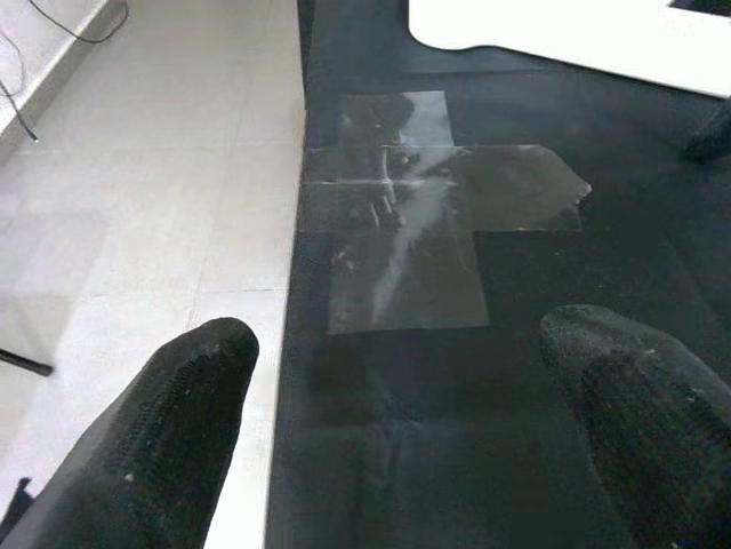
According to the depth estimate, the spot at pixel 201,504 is 7.2 cm from the camera.
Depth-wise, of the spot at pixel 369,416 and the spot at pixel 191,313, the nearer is the spot at pixel 369,416.
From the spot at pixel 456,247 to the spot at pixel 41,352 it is 109.3 cm.
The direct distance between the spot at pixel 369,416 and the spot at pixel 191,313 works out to 95.8 cm.
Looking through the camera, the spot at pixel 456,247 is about 23.0 cm away.
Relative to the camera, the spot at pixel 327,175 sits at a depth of 26.0 cm.
